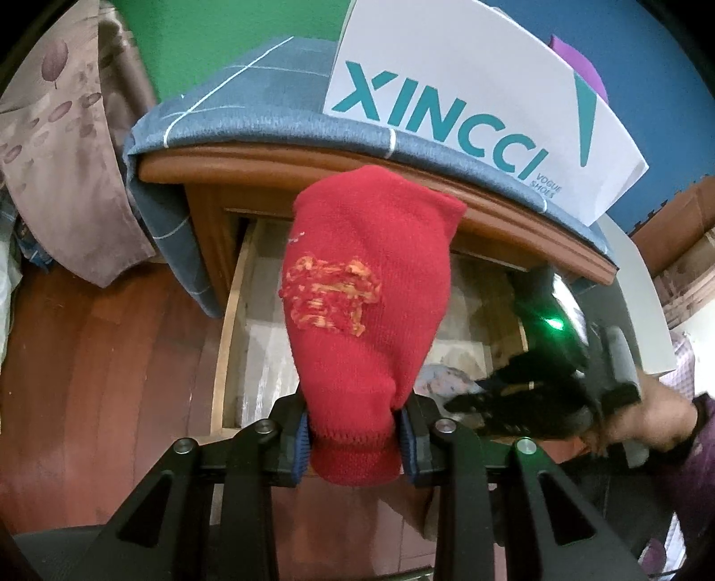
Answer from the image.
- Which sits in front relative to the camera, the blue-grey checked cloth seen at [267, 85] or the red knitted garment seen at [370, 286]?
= red knitted garment
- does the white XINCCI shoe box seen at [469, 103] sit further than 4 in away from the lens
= yep
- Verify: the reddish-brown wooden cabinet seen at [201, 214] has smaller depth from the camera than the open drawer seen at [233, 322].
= yep
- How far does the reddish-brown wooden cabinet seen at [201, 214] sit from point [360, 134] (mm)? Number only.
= 144
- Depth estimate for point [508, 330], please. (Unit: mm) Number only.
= 353
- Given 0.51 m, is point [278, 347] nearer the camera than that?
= yep
